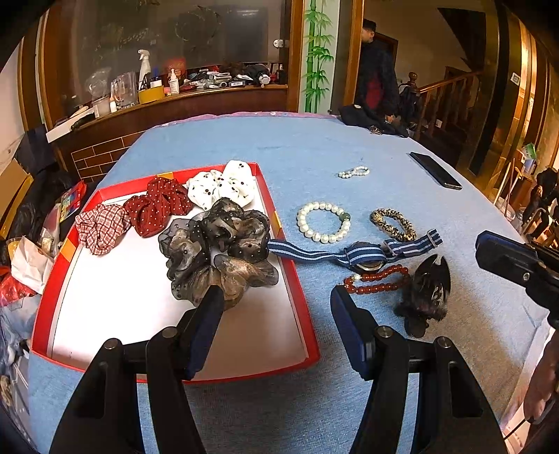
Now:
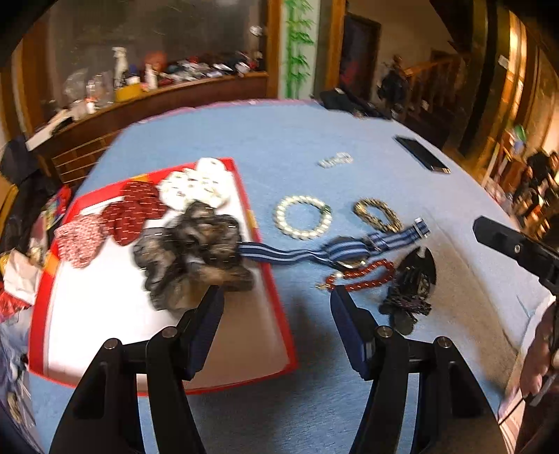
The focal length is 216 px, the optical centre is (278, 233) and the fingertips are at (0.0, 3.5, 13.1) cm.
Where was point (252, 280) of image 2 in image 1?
[275, 276]
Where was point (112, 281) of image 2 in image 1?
[131, 270]
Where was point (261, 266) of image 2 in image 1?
[285, 264]
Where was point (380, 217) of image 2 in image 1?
[396, 226]
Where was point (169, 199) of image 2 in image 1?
[195, 197]
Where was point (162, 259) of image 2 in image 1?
[190, 249]
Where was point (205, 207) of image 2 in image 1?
[234, 204]
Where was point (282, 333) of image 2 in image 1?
[302, 328]
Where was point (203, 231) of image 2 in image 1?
[234, 224]
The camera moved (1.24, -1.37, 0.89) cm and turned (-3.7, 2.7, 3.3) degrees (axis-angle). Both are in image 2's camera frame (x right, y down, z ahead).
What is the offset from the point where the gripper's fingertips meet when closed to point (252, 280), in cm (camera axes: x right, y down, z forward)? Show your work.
Same point in image 1: (275, 276)
Lens distortion: small
With the camera's turn undone = (275, 276) rotated by (3.7, -2.7, -3.3) degrees = (267, 262)
Disparity in y = 262 - 280 = -18 px
Pixels from centre = 262 - 233 = 29 px
Depth = (focal length × move down - pixels from centre × move ahead) / disparity = (216 × (-1.37) - 29 × 0.89) / (-18) = (-295.92 - 25.81) / (-18) = -321.73 / (-18) = 17.9 cm
Right of the camera = (x - centre x) × depth / focal length = (252 - 278) × 17.9 / 216 = -2.2 cm
Down from the camera = (y - centre y) × depth / focal length = (280 - 233) × 17.9 / 216 = 3.9 cm
From the fingertips = (right, down, depth) - fingertips = (-2.2, 3.9, 17.9) - (0.0, 3.5, 13.1) = (-2.2, 0.4, 4.8) cm
Would the fingertips close on that exact spot? no
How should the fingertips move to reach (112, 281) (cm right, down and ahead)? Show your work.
Same point in image 1: (131, 270)
Lens distortion: too large to triangulate
Estimated depth ≈ 17.0 cm
Right of the camera ≈ -17.2 cm
Down from the camera ≈ 4.9 cm
From the fingertips = (right, down, depth) - fingertips = (-17.2, 4.9, 17.0) - (0.0, 3.5, 13.1) = (-17.2, 1.4, 3.9) cm
Would the fingertips close on that exact spot? no
